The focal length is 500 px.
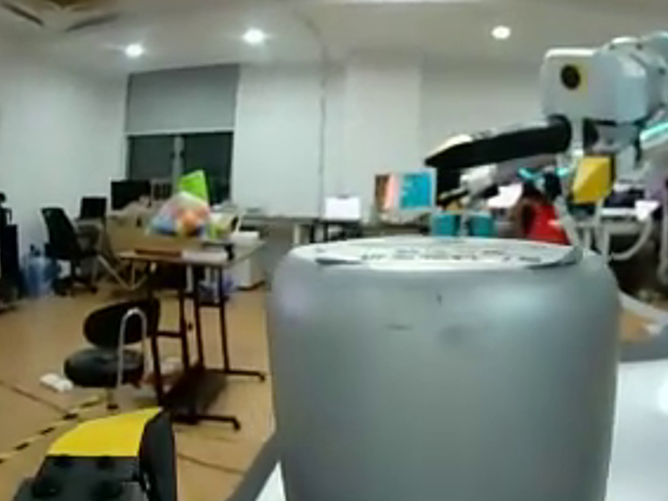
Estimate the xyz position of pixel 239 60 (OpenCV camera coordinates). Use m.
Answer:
(-1.087, -1.956, 5.011)

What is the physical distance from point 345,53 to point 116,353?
406.7 centimetres

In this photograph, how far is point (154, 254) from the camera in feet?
6.525

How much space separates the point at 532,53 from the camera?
448.8cm

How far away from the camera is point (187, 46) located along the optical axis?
459.9 centimetres

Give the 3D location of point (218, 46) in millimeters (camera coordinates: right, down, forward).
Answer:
(-1243, -1955, 4617)

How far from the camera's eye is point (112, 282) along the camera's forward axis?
5015 mm

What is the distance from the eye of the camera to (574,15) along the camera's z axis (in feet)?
11.398

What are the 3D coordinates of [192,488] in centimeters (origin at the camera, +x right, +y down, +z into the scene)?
(-55.4, 83.8, 161.3)

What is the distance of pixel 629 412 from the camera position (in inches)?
16.02

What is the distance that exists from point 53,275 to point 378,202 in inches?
136.94

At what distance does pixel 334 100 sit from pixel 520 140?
185.62 inches

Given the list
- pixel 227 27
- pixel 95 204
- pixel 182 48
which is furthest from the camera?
pixel 95 204

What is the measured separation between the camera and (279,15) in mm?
3949

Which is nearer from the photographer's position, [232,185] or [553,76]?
[553,76]

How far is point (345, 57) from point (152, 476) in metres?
5.150

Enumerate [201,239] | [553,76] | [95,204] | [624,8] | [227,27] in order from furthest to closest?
[95,204] > [227,27] > [624,8] > [201,239] > [553,76]

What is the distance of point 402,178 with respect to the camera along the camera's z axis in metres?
4.745

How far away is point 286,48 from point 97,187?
2.613 meters

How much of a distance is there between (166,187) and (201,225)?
137.02 inches

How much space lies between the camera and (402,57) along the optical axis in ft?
15.577

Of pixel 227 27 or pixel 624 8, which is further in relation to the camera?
pixel 227 27

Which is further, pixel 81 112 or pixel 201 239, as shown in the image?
pixel 81 112
